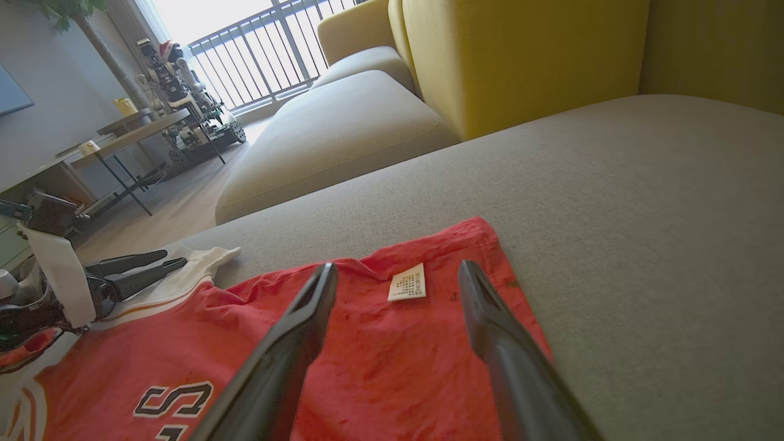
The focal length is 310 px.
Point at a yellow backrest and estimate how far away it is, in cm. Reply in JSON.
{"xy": [521, 60], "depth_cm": 49.2}
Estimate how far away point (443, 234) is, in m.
0.233
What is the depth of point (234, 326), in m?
0.227
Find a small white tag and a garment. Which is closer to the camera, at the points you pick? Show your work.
Small white tag: pixel (407, 288), depth ≈ 20.5 cm
Garment: pixel (395, 386), depth ≈ 16.2 cm
Comparison: 16.2 < 20.5
Closer: garment
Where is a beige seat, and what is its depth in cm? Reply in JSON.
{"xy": [358, 126], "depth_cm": 68.5}
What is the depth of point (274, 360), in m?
0.069
